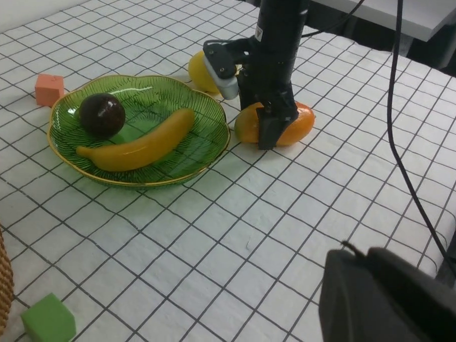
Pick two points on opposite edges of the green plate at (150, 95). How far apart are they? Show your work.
Actual size ~ 25.1 cm
Edge pixels: (48, 130), (229, 134)
Size in pixels = sqrt((229 - 48)**2 + (134 - 130)**2) = 181 px
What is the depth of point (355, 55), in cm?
94.3
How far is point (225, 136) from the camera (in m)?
0.63
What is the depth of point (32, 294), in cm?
46.7
